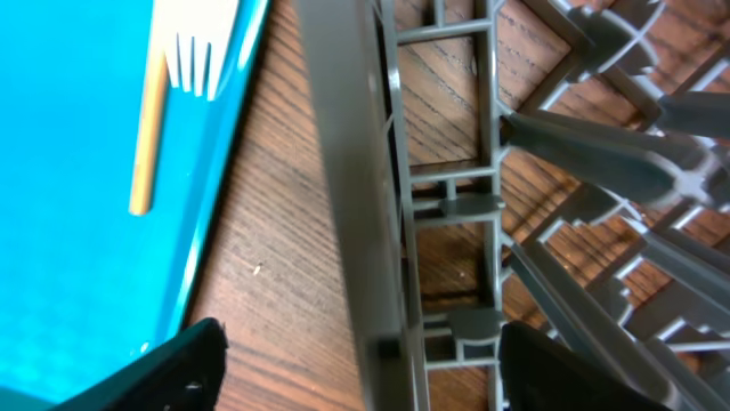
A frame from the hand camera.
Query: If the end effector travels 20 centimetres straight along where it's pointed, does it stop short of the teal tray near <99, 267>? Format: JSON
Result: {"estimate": false}
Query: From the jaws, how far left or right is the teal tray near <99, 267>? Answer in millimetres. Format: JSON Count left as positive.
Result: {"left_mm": 133}
